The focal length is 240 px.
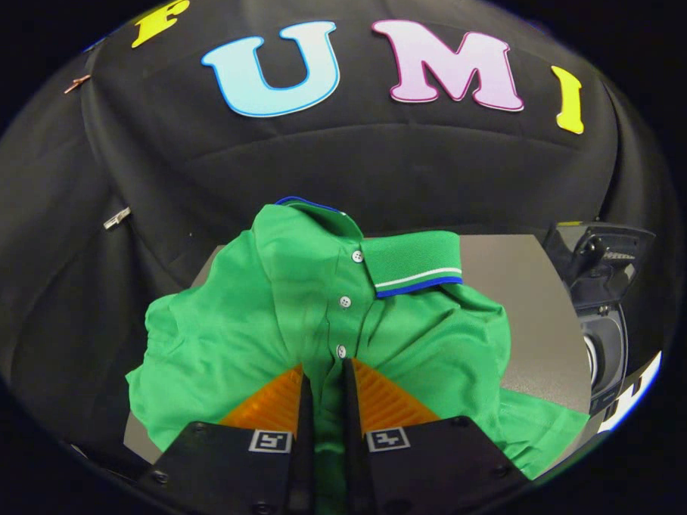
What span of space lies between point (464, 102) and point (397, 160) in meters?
0.29

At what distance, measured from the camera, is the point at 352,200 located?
689mm

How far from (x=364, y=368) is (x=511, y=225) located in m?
0.87

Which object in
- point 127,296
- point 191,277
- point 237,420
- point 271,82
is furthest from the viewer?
point 191,277

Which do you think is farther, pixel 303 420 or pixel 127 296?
pixel 127 296

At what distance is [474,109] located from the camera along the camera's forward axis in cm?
45.4

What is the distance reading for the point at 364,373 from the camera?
0.406 ft

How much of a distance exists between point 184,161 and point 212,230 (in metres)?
0.31

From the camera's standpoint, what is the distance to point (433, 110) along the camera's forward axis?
1.560ft

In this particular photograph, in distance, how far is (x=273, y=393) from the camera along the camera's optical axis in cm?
10.2

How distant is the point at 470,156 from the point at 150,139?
3.209 feet

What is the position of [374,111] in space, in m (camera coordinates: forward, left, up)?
(0.493, -0.083, 0.413)

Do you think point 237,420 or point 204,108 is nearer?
point 237,420

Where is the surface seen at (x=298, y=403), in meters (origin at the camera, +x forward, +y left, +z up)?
(0.094, 0.020, -0.079)

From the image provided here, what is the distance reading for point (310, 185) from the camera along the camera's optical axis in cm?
65.5

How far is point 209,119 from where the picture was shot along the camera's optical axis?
0.48m

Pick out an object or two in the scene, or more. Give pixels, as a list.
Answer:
- grey table [521, 302]
- washing machine [601, 302]
- green polo shirt [293, 317]

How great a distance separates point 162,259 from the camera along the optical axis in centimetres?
78.0
